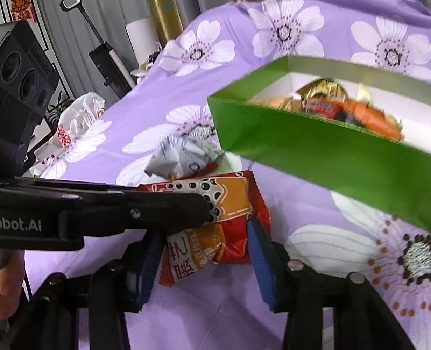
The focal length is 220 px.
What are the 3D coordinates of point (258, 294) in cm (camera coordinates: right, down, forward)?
(3.0, 8.0, 12.7)

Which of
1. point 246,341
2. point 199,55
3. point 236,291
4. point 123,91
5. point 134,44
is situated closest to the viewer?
point 246,341

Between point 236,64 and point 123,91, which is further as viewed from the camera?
point 123,91

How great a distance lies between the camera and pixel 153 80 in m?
0.552

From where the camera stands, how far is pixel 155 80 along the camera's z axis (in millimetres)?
551

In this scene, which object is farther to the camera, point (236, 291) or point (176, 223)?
point (236, 291)

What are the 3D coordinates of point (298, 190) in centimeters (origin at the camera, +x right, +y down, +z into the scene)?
(7.8, 1.5, 18.9)

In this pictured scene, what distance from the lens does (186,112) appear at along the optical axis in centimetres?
37.0

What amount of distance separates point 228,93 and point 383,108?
240 millimetres

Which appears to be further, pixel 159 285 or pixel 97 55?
pixel 97 55

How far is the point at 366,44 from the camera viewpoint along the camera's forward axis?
0.353 m

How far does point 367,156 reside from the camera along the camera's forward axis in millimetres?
129

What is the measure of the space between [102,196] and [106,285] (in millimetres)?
35

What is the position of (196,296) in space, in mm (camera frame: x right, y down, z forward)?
(-12, 85, 133)

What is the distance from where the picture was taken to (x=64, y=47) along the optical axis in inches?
56.28

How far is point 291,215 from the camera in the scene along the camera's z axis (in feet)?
0.560

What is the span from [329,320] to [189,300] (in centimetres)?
9.6

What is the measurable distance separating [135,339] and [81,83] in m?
2.312

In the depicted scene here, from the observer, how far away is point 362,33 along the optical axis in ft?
1.139

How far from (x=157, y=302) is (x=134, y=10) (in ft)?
5.025

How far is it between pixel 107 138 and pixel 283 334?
403mm

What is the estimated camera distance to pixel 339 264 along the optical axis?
4.96 inches

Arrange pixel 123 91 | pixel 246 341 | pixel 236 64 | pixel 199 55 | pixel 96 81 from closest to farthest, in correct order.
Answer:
1. pixel 246 341
2. pixel 236 64
3. pixel 199 55
4. pixel 123 91
5. pixel 96 81
